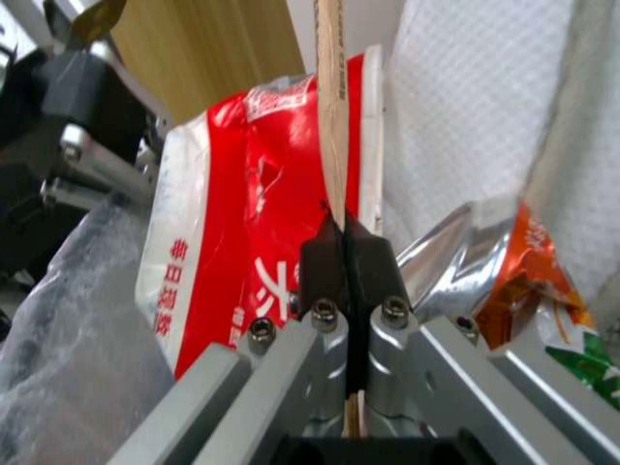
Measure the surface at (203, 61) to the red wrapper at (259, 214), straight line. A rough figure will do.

I'd say 369mm.

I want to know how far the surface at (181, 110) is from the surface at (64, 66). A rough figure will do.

~300mm

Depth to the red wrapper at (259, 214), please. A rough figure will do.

Maybe 148mm.

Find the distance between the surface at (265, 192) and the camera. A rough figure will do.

Close to 150mm.

